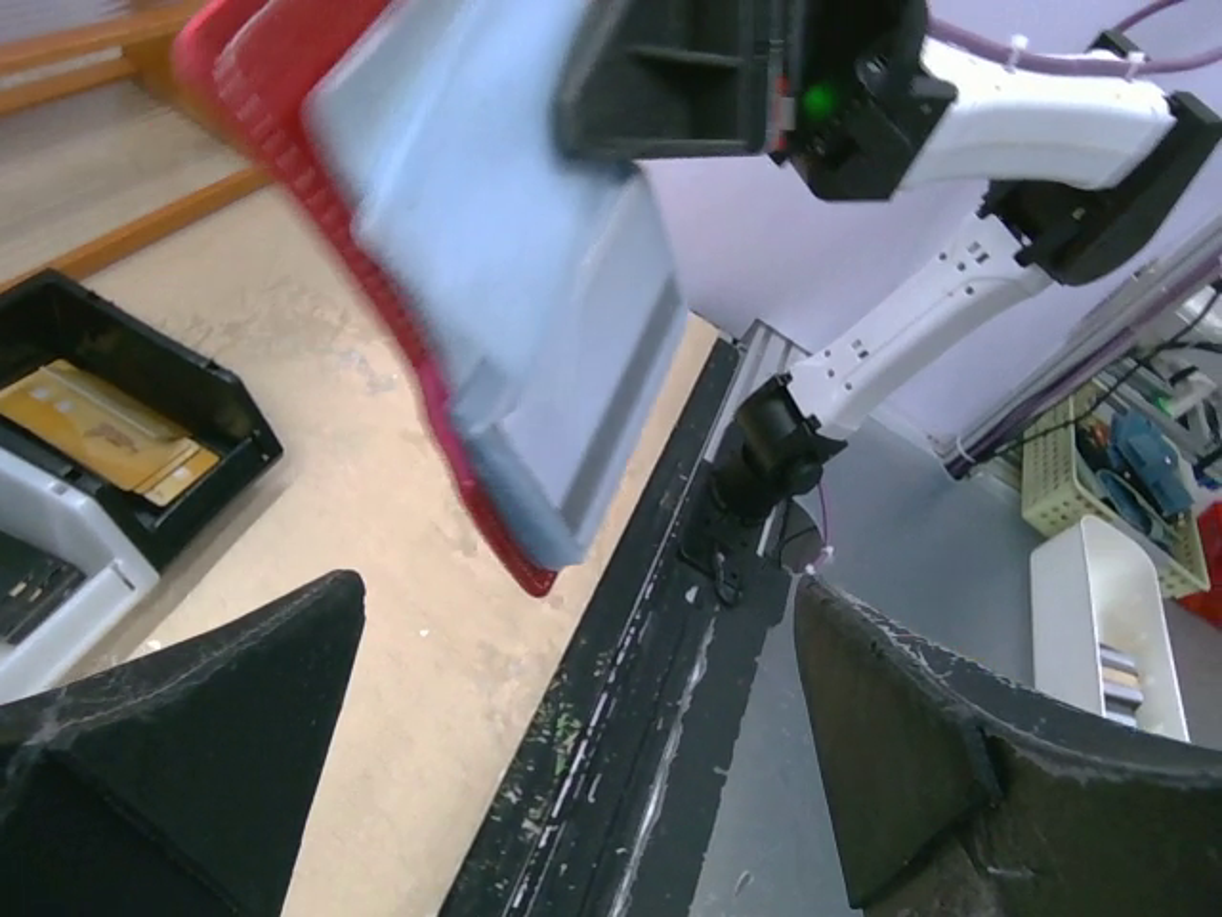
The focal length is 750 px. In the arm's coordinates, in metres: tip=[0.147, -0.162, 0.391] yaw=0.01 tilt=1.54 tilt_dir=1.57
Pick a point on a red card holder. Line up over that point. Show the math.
Red card holder: pixel (252, 58)
Spot straight below the gripper: (341, 912)
Offset right in the picture ≈ -0.073 m
Offset up in the picture ≈ 0.029 m
Picture right, in the arm's axes = (cos(yaw), sin(yaw)) = (cos(0.01), sin(0.01)) = (1.000, 0.010)
Picture up, in the arm's axes = (-sin(yaw), cos(yaw)) = (-0.010, 1.000)
Move = offset right × picture right + offset up × picture up = -0.073 × (1.000, 0.010) + 0.029 × (-0.010, 1.000) = (-0.073, 0.028) m
New position = tip + move = (0.147, -0.162) + (-0.073, 0.028) = (0.074, -0.134) m
Length of the move = √((-0.073)² + 0.028²) = 0.078 m
Lined up before moving (within 0.02 m)? 0.078 ≥ 0.02, so no
